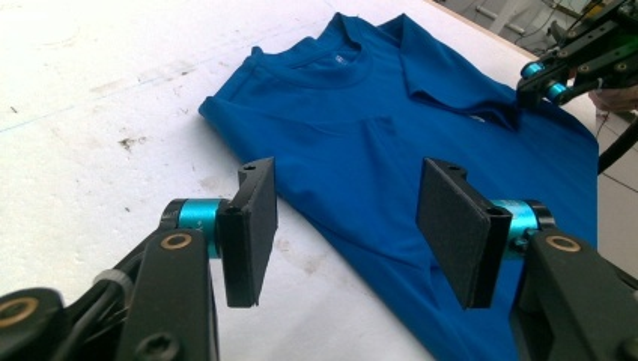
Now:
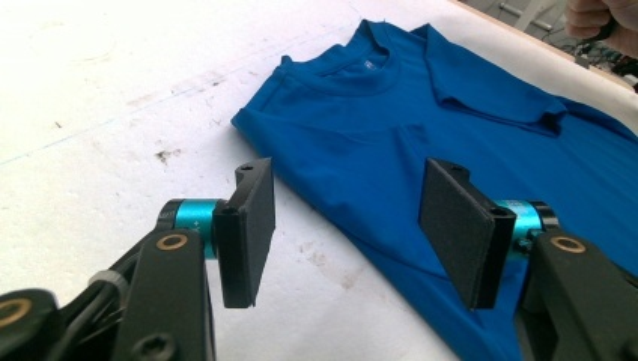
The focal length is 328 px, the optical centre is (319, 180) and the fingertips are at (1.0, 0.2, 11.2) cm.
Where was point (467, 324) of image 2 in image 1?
[423, 305]
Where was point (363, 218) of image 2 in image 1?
[327, 206]
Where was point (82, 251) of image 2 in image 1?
[37, 237]
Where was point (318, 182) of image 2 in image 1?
[284, 171]
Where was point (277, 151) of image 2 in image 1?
[245, 140]
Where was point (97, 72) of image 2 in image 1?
[58, 58]
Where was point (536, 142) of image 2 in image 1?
[498, 136]
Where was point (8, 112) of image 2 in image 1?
out of view
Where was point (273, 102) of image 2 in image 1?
[242, 92]
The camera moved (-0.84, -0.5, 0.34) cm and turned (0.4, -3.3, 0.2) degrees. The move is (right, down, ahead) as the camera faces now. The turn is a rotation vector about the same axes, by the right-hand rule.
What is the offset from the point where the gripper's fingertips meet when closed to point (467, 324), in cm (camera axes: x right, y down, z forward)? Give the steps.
Same point in image 1: (423, 305)
Lens distortion: small
Without the rotation = (423, 305) rotated by (-0.4, 3.3, -0.2) degrees = (445, 310)
Shift in x = 445 - 467 = -22 px
Pixels from centre = 445 - 319 = 126 px
Depth = (focal length * move right - pixels from centre * move ahead) / shift = (328 * (-0.84) - 126 * 0.34) / (-22) = (-275.52 - 42.84) / (-22) = -318.36 / (-22) = 14.5 cm
Right of the camera = (x - centre x) * depth / focal length = (467 - 319) * 14.5 / 328 = 6.5 cm
Down from the camera = (y - centre y) * depth / focal length = (324 - 180) * 14.5 / 328 = 6.4 cm
From the fingertips = (right, down, depth) - fingertips = (6.5, 6.4, 14.5) - (1.0, 0.2, 11.2) = (5.5, 6.2, 3.3) cm
Between the fingers? no
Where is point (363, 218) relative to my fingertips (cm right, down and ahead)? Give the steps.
Same point in image 1: (327, 206)
Lens distortion: small
Without the rotation = (327, 206) rotated by (-0.4, 3.3, -0.2) degrees = (346, 208)
Shift in x = 346 - 363 = -17 px
Pixels from centre = 346 - 319 = 27 px
Depth = (focal length * move right - pixels from centre * move ahead) / shift = (328 * (-0.84) - 27 * 0.34) / (-17) = (-275.52 - 9.18) / (-17) = -284.7 / (-17) = 16.7 cm
Right of the camera = (x - centre x) * depth / focal length = (363 - 319) * 16.7 / 328 = 2.2 cm
Down from the camera = (y - centre y) * depth / focal length = (218 - 180) * 16.7 / 328 = 1.9 cm
From the fingertips = (right, down, depth) - fingertips = (2.2, 1.9, 16.7) - (1.0, 0.2, 11.2) = (1.2, 1.7, 5.5) cm
Between the fingers? no
